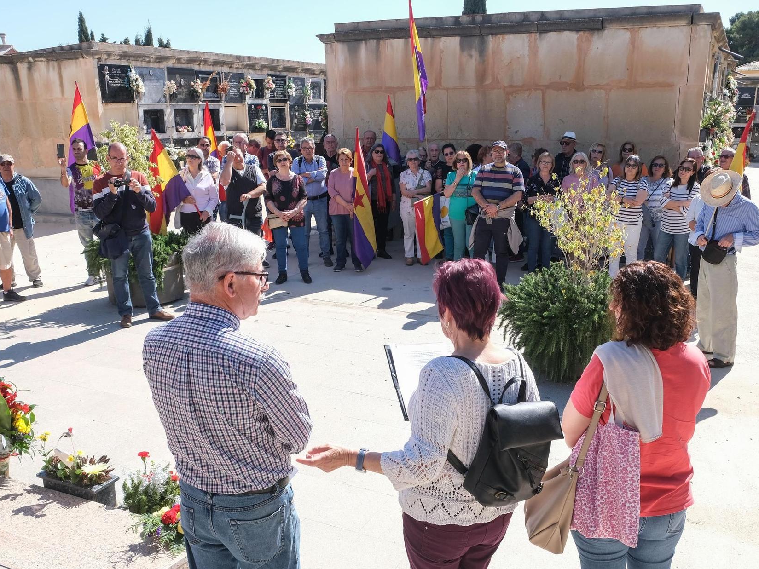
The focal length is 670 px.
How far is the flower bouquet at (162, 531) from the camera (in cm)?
323.0
